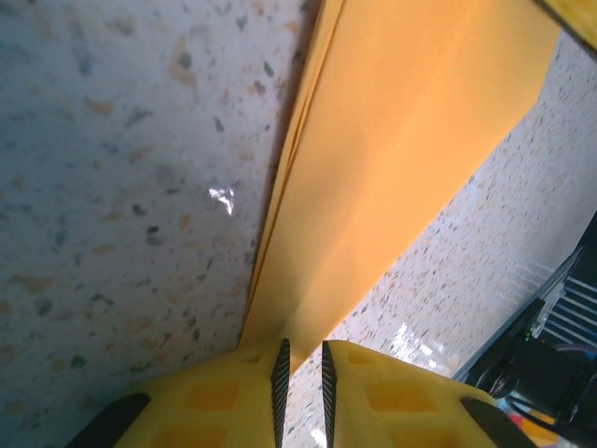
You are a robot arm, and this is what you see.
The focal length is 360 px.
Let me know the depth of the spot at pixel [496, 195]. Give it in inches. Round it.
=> 6 inches
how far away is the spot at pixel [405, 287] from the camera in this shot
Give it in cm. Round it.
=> 14 centimetres
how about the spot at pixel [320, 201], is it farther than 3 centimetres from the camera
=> yes
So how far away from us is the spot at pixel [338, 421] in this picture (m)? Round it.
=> 0.07 metres
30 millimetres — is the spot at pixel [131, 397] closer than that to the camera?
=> no
